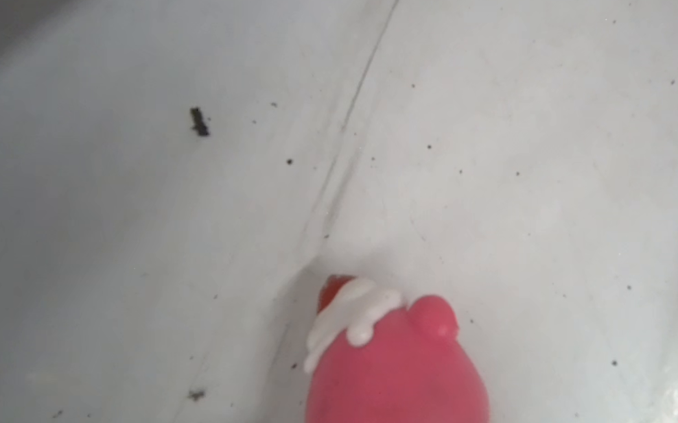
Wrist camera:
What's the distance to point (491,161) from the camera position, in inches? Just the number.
4.7
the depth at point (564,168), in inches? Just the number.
4.6
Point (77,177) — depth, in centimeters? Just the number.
13.1
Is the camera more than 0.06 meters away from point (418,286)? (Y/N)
Y
